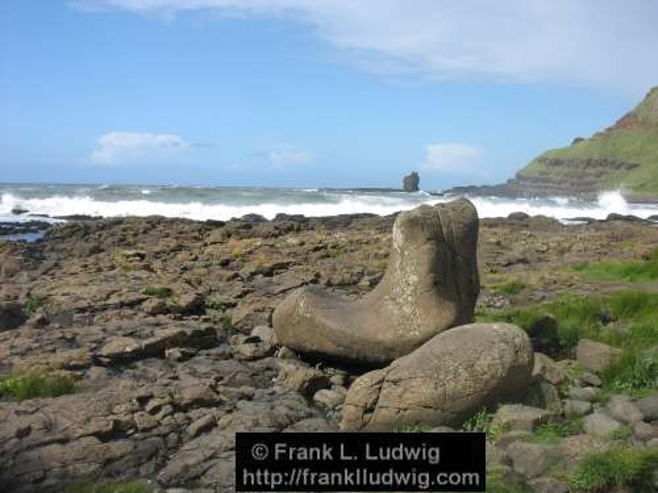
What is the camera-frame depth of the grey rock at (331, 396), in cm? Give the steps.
Edge pixels: (312, 397), (345, 397)
Real span across the line of sight ≈ 37.4 cm
Span in the image = 345 - 312 = 33 px
Focal length ≈ 710 px
Distance = focal length × real span / span in the image = 710 × 37.4 / 33 = 804.7 cm
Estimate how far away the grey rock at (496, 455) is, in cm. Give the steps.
Edge pixels: (489, 441), (489, 469)
Real span across the line of sight ≈ 23.2 cm
Span in the image = 469 - 441 = 28 px
Distance = focal length × real span / span in the image = 710 × 23.2 / 28 = 588.3 cm
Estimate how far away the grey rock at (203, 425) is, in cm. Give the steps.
Edge pixels: (187, 433), (216, 416)
Real span across the line of sight ≈ 33.7 cm
Span in the image = √((216 - 187)² + (433 - 416)²) = 34 px
Distance = focal length × real span / span in the image = 710 × 33.7 / 34 = 703.7 cm
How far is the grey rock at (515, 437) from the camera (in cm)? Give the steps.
Edge pixels: (495, 444), (531, 432)
Real span across the line of sight ≈ 33.1 cm
Span in the image = √((531 - 495)² + (444 - 432)²) = 38 px
Distance = focal length × real span / span in the image = 710 × 33.1 / 38 = 618.4 cm
